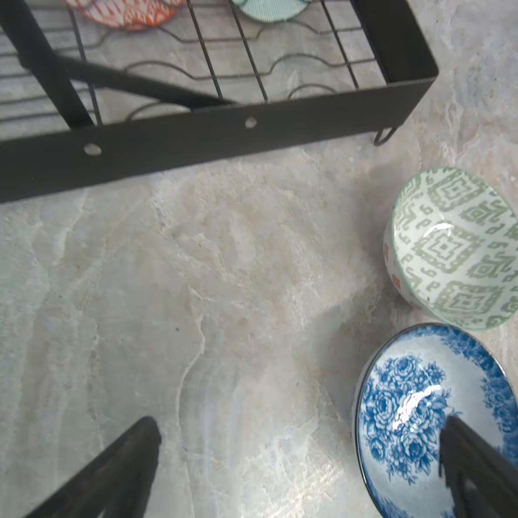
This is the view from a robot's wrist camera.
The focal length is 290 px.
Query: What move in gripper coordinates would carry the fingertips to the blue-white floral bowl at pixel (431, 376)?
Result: The hand-frame displacement from the fingertips to the blue-white floral bowl at pixel (431, 376) is 10.5 cm to the right, 8.6 cm down and 10.4 cm forward.
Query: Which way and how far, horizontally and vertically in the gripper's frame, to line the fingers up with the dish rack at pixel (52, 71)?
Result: In the tool frame, pointing the fingers straight at the dish rack at pixel (52, 71) calls for a shift of 10.9 cm to the left and 10.2 cm up.
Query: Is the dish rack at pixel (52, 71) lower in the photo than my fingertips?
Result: No.
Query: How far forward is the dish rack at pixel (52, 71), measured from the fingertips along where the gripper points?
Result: Along where the gripper points, the separation between its tips and the dish rack at pixel (52, 71) is 9.2 cm.
